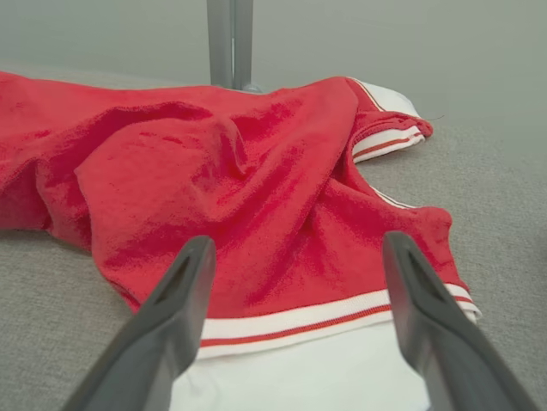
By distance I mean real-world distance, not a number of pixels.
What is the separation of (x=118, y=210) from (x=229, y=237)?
55mm

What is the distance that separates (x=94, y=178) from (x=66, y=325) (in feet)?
0.228

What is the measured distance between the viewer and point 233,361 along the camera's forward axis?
0.177 m

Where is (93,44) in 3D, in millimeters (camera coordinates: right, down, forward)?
(-314, -279, 740)

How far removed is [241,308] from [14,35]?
790 mm

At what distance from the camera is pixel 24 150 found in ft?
0.682

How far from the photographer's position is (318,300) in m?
0.208

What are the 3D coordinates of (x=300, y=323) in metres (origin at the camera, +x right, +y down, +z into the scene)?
(0.012, 0.055, 0.196)

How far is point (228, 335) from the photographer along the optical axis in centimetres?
18.6

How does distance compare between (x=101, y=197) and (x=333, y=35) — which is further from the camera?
(x=333, y=35)

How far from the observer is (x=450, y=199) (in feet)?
0.973

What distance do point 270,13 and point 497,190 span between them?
1.664 feet

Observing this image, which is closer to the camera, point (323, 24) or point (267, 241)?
point (267, 241)

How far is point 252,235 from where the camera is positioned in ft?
0.710

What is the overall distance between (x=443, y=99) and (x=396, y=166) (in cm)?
45.1

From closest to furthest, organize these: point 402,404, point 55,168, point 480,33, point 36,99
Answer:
point 402,404 < point 55,168 < point 36,99 < point 480,33

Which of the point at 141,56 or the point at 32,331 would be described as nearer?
the point at 32,331

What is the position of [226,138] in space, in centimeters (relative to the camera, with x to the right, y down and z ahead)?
(-2.6, -3.6, 23.0)

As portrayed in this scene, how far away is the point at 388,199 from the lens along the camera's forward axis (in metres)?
0.287

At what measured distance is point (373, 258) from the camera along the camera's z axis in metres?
0.232

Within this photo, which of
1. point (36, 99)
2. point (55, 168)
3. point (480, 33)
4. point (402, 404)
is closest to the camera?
point (402, 404)

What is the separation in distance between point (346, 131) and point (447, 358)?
247 mm

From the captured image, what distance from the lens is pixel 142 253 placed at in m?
0.193
